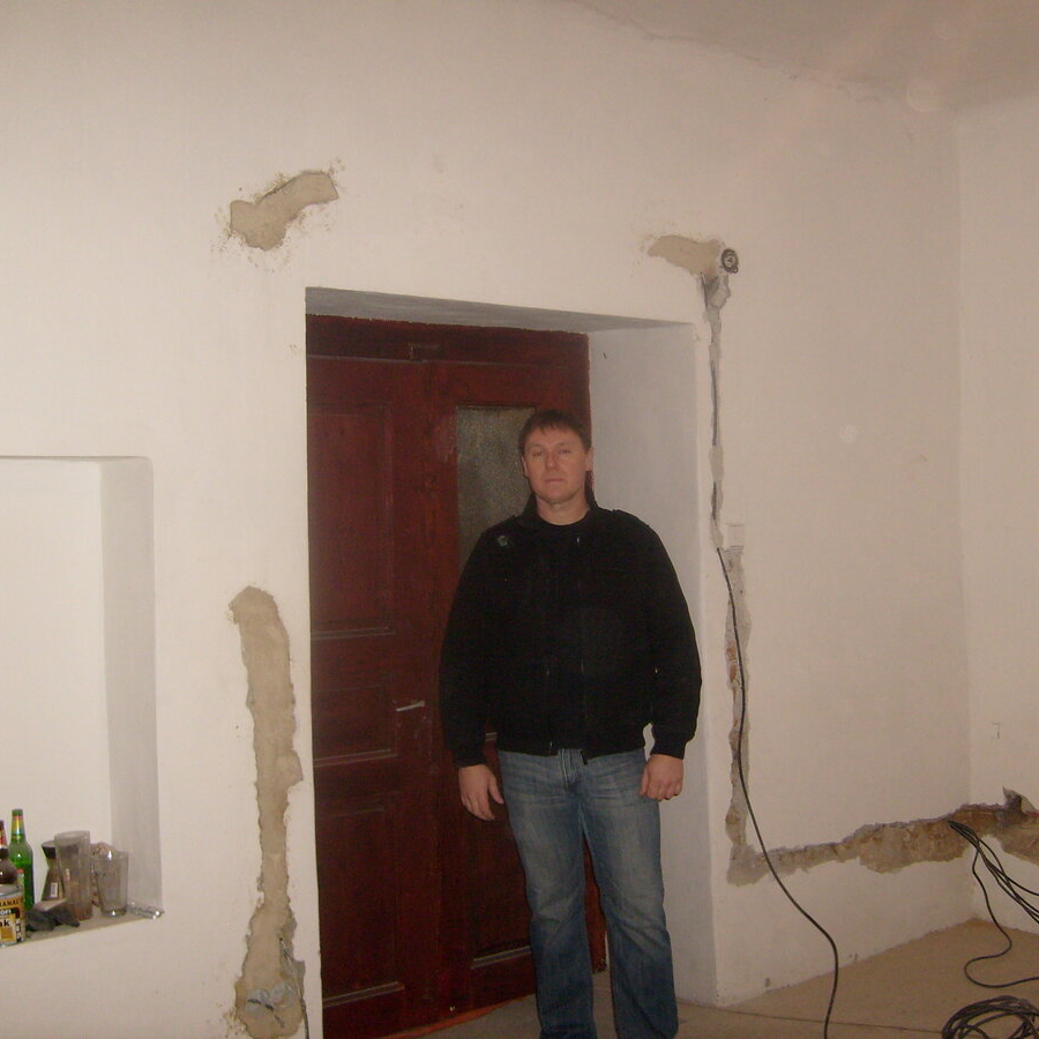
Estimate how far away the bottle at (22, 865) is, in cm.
347.8
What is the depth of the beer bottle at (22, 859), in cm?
347.8
